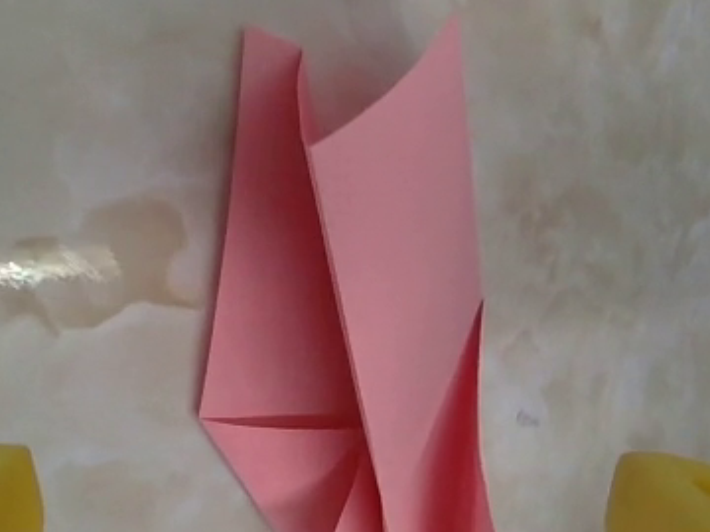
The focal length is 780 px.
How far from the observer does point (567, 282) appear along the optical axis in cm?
29.0

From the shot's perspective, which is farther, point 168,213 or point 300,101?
point 300,101

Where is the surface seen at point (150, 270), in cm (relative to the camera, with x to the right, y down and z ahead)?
(-4.6, 0.1, 17.5)

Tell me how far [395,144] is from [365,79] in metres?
0.058

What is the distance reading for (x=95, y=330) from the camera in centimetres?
16.7

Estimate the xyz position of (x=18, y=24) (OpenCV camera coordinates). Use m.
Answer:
(-0.069, -0.049, 0.152)

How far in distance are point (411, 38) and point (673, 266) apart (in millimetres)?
183

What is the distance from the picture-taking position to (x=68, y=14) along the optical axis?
159 millimetres

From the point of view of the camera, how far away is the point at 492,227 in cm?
25.9

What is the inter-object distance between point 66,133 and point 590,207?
20.7 centimetres

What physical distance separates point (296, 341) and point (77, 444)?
0.200 ft

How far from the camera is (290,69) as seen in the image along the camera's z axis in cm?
19.9

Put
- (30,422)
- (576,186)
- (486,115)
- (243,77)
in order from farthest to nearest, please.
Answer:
(576,186) → (486,115) → (243,77) → (30,422)

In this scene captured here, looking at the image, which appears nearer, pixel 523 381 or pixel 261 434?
pixel 261 434

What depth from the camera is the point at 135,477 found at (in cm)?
17.4

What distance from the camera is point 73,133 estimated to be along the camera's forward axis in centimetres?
16.1

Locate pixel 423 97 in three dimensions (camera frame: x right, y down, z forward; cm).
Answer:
(1.6, -3.9, 17.8)

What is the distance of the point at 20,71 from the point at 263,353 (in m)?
0.088

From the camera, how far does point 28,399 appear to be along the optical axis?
15.7 centimetres

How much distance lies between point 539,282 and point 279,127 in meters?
0.124

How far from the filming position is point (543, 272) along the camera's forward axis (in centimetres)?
28.0

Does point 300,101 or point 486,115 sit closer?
point 300,101

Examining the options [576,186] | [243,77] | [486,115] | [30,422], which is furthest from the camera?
[576,186]
